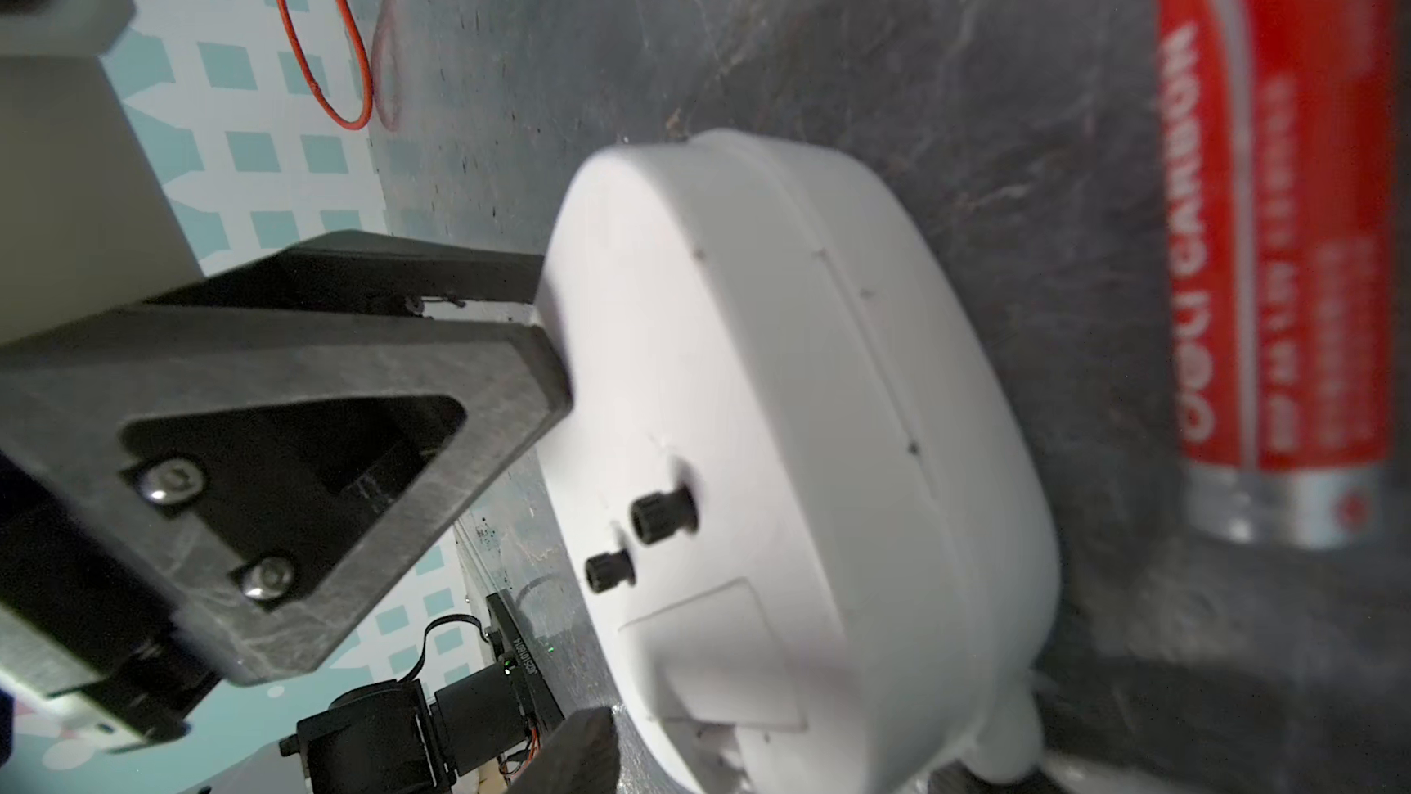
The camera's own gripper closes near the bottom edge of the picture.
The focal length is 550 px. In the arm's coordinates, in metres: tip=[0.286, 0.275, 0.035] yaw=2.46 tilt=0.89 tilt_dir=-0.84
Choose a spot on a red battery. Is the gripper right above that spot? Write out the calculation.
Red battery: pixel (1276, 37)
Where the gripper would land: (774, 750)
Gap right in the picture ≈ 0.043 m
Gap up in the picture ≈ 0.092 m
Picture right, in the arm's axes = (cos(yaw), sin(yaw)) = (cos(2.46), sin(2.46)) = (-0.777, 0.630)
Picture up, in the arm's axes = (-sin(yaw), cos(yaw)) = (-0.630, -0.777)
Move = gap right * picture right + gap up * picture up = 0.043 * (-0.777, 0.630) + 0.092 * (-0.630, -0.777) = (-0.091, -0.044) m
Target = tip + move = (0.286, 0.275) + (-0.091, -0.044) = (0.195, 0.231) m
Length of the move = sqrt((-0.091)^2 + (-0.044)^2) = 0.101 m
Lined up (within 0.02 m)? 0.101 >= 0.02, so no
